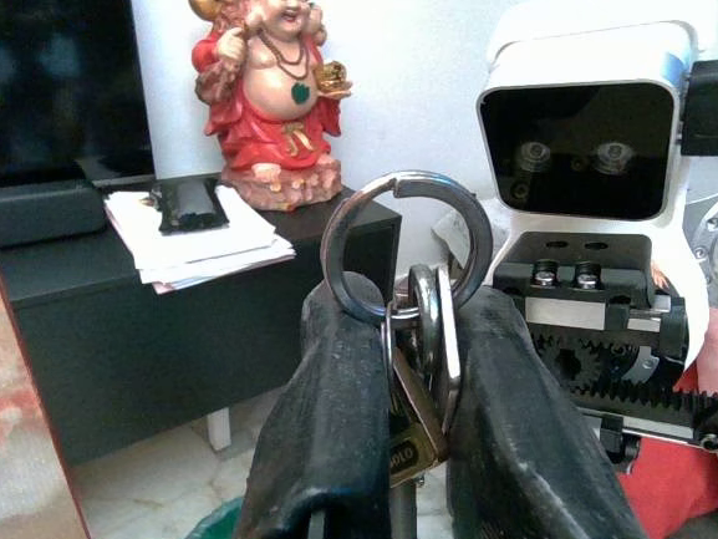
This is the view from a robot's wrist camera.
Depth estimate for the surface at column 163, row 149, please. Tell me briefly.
It's 102.1 centimetres away.
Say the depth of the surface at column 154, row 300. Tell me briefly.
Depth: 74.1 centimetres.
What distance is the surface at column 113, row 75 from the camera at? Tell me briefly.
I'd say 87.1 centimetres.
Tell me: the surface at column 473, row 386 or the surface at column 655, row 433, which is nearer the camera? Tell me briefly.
That's the surface at column 473, row 386.
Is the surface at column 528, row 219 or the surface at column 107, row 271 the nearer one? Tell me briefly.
That would be the surface at column 528, row 219.
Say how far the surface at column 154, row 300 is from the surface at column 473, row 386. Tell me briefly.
Roughly 74.1 centimetres in a straight line.
